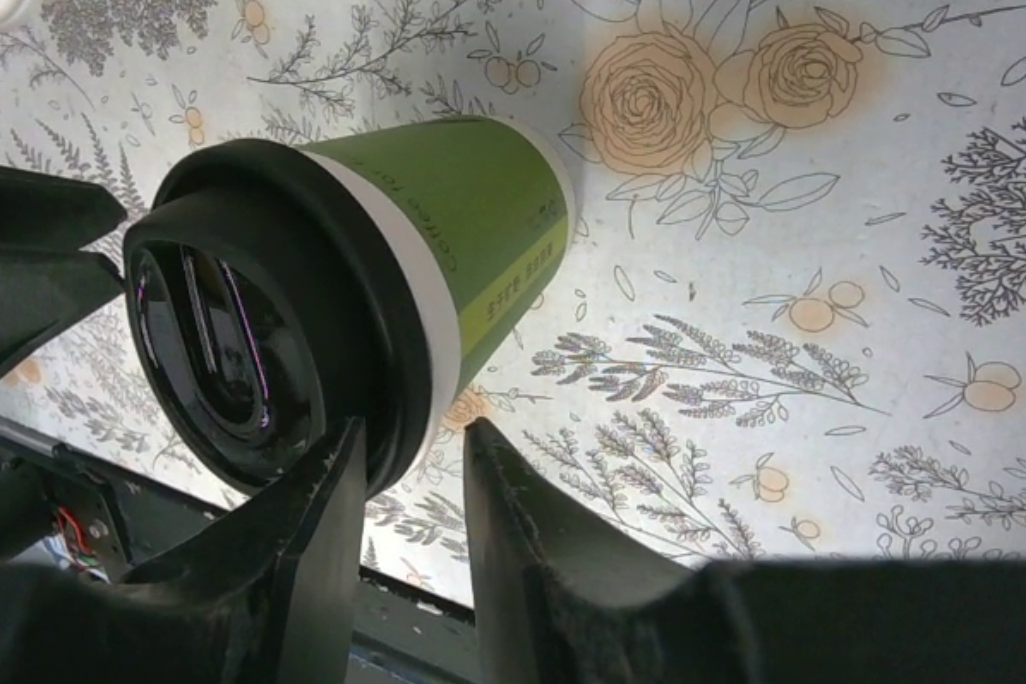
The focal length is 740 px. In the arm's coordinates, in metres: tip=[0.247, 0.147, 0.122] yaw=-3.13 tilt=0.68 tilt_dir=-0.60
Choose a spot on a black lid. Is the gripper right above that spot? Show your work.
Black lid: pixel (266, 282)
Where the gripper would land: (421, 413)
Error right in the image ~ -0.027 m
Error up in the image ~ 0.027 m
Image right, in the arm's axes = (cos(yaw), sin(yaw)) = (cos(-3.13), sin(-3.13)) = (-1.000, -0.012)
Image up, in the arm's axes = (-sin(yaw), cos(yaw)) = (0.012, -1.000)
Move = error right * image right + error up * image up = -0.027 * (-1.000, -0.012) + 0.027 * (0.012, -1.000) = (0.027, -0.027) m
Target = tip + move = (0.247, 0.147) + (0.027, -0.027) = (0.274, 0.120) m
Distance to move = sqrt(0.027**2 + (-0.027)**2) = 0.038 m
Lined up (within 0.02 m)? 0.038 >= 0.02, so no
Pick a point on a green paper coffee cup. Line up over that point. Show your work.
Green paper coffee cup: pixel (347, 259)
Where the gripper would land: (421, 413)
Error right in the image ~ -0.017 m
Error up in the image ~ 0.029 m
Image right, in the arm's axes = (cos(yaw), sin(yaw)) = (cos(-3.13), sin(-3.13)) = (-1.000, -0.012)
Image up, in the arm's axes = (-sin(yaw), cos(yaw)) = (0.012, -1.000)
Move = error right * image right + error up * image up = -0.017 * (-1.000, -0.012) + 0.029 * (0.012, -1.000) = (0.017, -0.029) m
Target = tip + move = (0.247, 0.147) + (0.017, -0.029) = (0.264, 0.118) m
Distance to move = sqrt(0.017**2 + (-0.029)**2) = 0.034 m
Already lined up (within 0.02 m)? 0.034 >= 0.02, so no
